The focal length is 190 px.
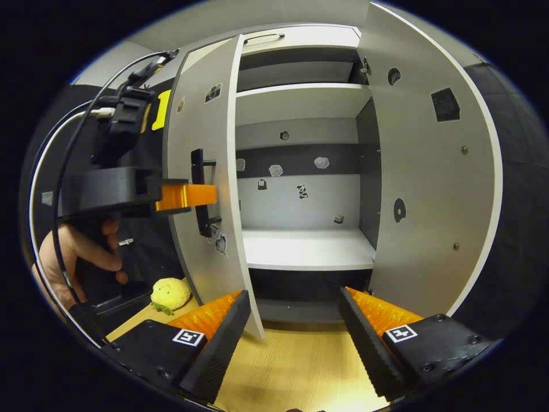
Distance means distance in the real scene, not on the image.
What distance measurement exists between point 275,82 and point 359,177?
0.516 metres

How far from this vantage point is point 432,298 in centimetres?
12.2

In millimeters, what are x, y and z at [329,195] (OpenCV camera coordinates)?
(190, -40, 619)

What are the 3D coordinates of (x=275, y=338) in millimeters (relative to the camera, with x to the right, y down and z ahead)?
(-10, 455, 419)

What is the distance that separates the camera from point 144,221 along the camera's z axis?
29.88 inches

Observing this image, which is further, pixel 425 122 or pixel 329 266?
pixel 329 266

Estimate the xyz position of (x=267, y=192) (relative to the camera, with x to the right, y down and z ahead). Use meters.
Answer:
(-0.024, -0.055, 0.660)

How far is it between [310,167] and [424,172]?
0.464 m

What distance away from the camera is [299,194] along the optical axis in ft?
2.095

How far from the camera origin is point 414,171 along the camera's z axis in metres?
0.188

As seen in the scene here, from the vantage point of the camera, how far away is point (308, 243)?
519 mm

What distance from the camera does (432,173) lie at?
0.148m

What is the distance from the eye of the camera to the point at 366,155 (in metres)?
0.472

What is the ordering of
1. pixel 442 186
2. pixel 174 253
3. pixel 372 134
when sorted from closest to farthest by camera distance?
pixel 442 186 → pixel 372 134 → pixel 174 253

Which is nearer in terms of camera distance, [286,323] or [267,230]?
[286,323]

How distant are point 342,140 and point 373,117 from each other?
0.210 meters

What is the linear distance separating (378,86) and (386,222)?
0.308 m

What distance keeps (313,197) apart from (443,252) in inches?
20.36

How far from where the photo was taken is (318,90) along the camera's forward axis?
1.142ft

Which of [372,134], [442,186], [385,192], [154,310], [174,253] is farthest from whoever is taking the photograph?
[174,253]

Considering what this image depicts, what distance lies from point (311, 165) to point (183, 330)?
2.024 ft

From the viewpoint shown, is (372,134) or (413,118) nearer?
(413,118)

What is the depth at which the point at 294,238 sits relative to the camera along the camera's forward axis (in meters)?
0.563
